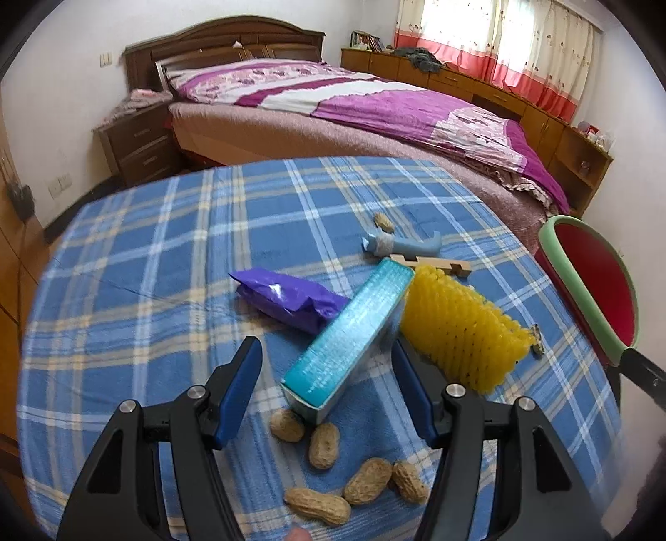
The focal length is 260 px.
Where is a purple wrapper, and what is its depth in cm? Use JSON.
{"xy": [291, 299], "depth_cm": 14.9}
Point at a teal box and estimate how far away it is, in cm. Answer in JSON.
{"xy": [350, 333], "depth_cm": 10.7}
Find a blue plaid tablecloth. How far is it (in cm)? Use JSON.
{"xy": [167, 257], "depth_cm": 18.8}
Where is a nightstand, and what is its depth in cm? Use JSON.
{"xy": [137, 145], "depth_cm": 100.9}
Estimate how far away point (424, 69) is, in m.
2.020
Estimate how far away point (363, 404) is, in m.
0.132
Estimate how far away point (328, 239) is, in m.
0.218
